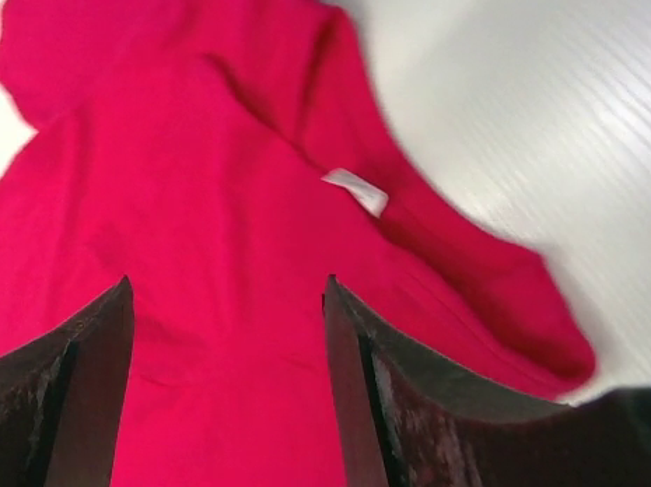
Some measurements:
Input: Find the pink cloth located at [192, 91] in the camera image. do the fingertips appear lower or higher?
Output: lower
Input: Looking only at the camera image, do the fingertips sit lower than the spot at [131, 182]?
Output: yes
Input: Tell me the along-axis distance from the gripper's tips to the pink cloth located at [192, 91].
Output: ~20.2 cm
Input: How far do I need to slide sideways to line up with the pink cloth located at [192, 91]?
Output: 2.8 cm left
